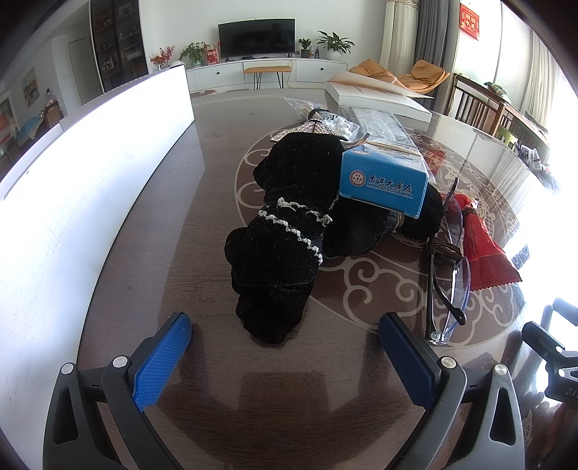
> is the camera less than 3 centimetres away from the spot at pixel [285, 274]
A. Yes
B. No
B
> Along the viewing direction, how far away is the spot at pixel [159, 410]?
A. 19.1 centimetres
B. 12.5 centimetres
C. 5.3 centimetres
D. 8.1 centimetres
D
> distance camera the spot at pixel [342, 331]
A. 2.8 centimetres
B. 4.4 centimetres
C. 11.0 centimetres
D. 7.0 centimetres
C
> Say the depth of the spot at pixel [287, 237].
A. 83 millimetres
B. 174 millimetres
A
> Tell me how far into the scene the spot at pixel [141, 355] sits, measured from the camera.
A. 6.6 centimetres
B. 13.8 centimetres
A
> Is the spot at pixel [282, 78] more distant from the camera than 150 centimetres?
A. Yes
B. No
A
